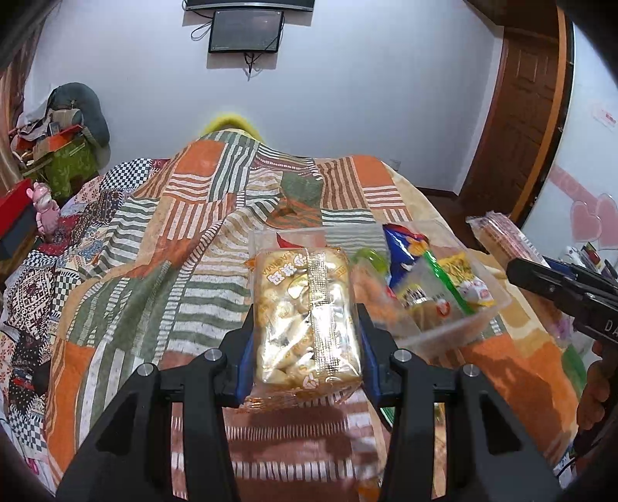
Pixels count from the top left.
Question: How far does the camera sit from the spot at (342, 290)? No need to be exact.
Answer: about 0.1 metres

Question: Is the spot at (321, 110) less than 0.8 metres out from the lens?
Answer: no

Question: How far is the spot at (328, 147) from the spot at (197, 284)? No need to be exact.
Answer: about 1.5 metres

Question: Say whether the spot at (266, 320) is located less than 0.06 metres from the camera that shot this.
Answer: no

